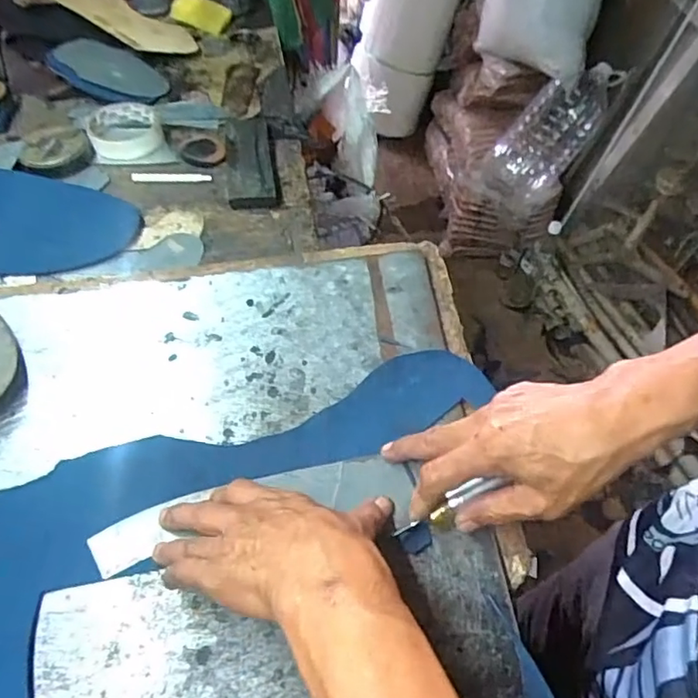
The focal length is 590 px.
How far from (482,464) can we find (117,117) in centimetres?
62.7

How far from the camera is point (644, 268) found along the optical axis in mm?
1624

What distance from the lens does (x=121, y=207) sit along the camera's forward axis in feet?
2.08

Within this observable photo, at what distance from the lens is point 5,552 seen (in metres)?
0.40

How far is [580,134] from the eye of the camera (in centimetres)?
161.8

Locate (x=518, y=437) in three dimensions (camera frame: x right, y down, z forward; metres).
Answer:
(0.100, 0.052, 0.347)

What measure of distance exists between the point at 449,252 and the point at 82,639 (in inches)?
63.44

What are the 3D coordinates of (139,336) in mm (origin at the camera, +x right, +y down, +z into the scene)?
(-181, -11, 508)

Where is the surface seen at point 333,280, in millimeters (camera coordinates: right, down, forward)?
(-14, -62, 536)

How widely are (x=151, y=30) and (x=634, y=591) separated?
0.90m

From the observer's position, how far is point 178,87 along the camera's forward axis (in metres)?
0.83

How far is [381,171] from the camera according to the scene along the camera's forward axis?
6.893 feet

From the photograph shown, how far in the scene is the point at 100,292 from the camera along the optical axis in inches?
21.08

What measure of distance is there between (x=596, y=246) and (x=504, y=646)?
1.60 m

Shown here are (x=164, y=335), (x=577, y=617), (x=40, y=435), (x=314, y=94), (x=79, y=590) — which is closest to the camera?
(x=79, y=590)

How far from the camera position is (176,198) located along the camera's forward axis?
0.65 m

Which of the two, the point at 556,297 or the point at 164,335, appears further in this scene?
the point at 556,297

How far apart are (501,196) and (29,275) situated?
136.1 centimetres

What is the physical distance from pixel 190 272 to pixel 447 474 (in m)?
0.32

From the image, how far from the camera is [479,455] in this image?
35.2 centimetres

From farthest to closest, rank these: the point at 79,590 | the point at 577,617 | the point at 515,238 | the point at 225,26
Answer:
the point at 515,238
the point at 225,26
the point at 577,617
the point at 79,590

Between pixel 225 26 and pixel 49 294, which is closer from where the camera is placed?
pixel 49 294
